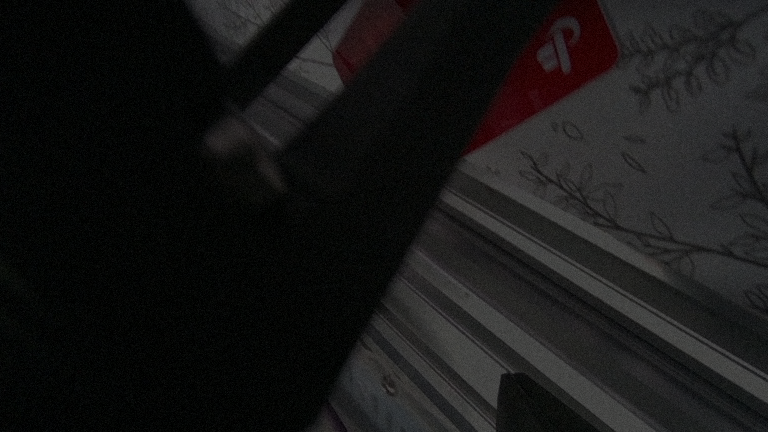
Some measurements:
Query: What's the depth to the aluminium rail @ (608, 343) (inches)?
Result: Approx. 4.2in.
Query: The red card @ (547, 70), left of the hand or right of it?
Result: Right.
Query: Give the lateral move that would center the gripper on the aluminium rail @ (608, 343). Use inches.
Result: Right 2.0in.
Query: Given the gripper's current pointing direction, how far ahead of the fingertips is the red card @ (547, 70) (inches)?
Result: Approx. 1.0in.
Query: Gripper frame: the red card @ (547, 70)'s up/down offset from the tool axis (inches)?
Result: Up 2.6in.
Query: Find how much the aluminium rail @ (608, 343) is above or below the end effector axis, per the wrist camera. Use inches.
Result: Up 0.2in.
